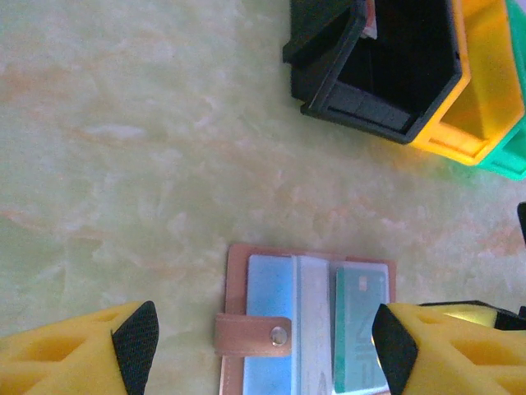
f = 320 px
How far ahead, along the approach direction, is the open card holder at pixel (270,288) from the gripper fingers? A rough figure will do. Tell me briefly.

The open card holder at pixel (270,288) is 0.08 m ahead.

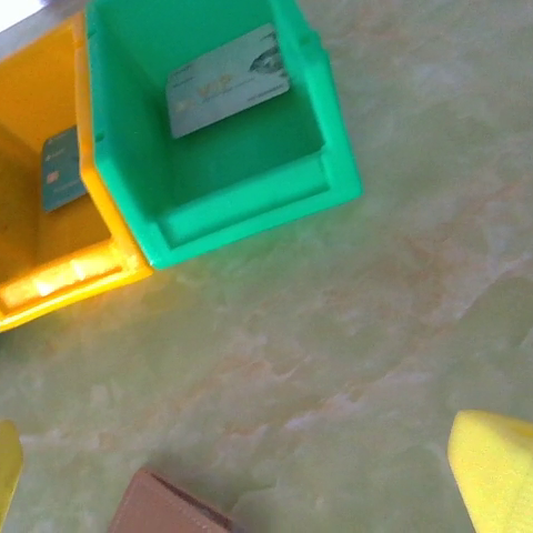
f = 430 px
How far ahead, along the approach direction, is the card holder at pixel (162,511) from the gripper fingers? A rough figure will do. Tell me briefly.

The card holder at pixel (162,511) is 0.08 m ahead.

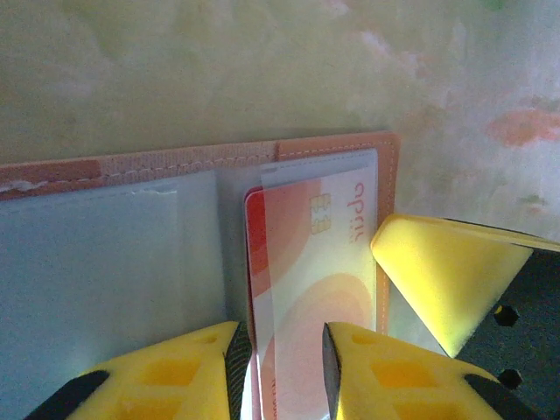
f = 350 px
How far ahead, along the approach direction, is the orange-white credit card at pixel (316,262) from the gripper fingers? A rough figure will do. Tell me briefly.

The orange-white credit card at pixel (316,262) is 0.02 m ahead.

